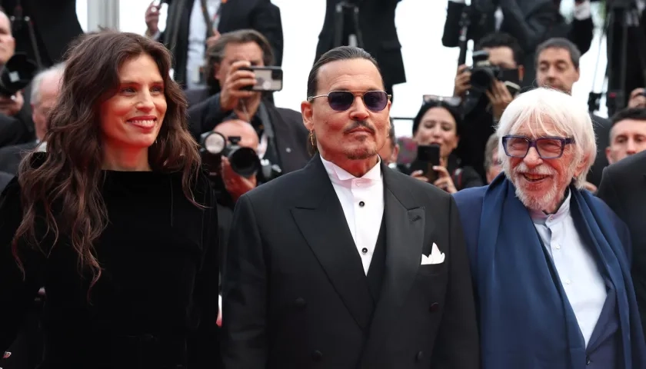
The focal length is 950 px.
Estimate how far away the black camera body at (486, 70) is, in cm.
603.9
